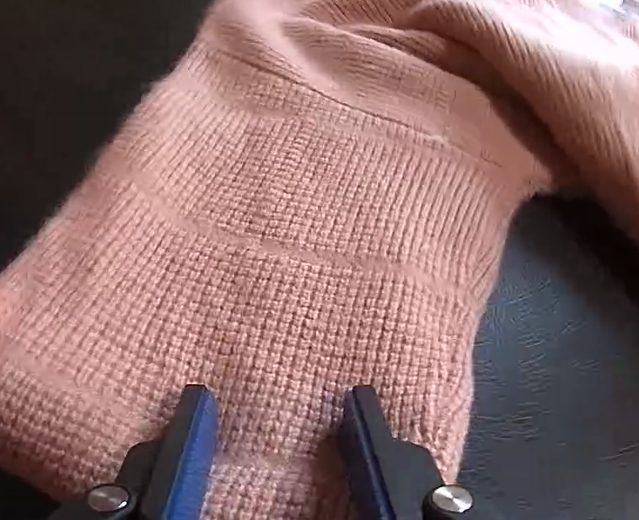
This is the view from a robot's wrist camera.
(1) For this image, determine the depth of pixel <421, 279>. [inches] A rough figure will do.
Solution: around 6 in
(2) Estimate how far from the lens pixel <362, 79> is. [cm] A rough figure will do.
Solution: around 20 cm
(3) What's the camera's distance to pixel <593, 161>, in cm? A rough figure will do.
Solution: around 19 cm
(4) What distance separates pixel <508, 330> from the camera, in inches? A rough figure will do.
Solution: around 7 in
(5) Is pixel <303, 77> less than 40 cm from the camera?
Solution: yep
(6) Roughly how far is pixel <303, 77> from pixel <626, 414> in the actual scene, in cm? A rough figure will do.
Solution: around 17 cm
